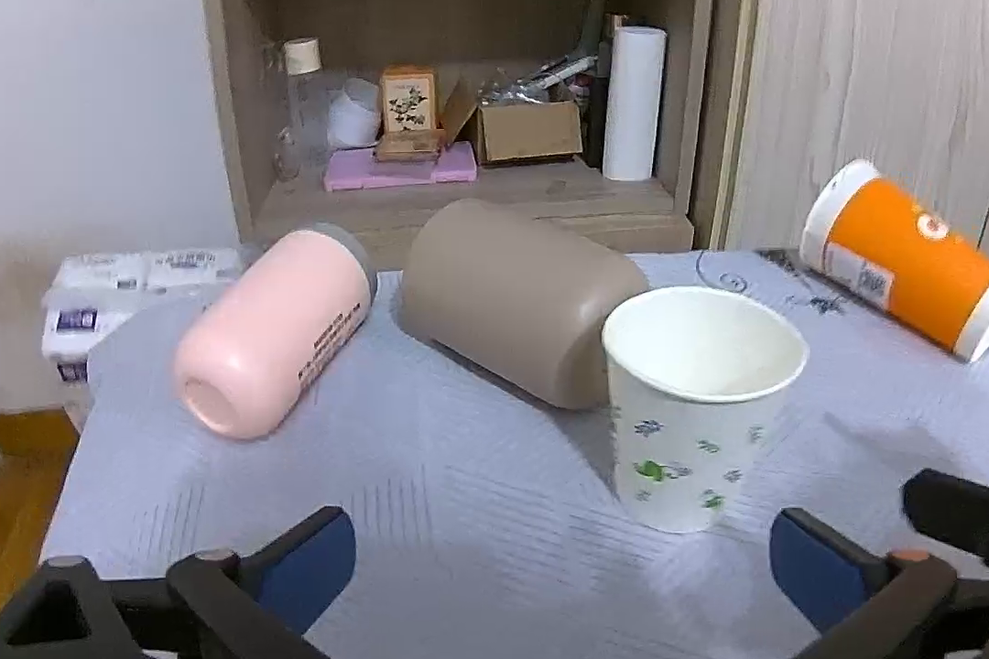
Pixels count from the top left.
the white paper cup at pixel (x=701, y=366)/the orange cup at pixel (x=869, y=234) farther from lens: The orange cup
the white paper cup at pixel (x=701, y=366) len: 4 inches
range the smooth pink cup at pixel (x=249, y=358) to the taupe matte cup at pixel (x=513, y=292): 5 inches
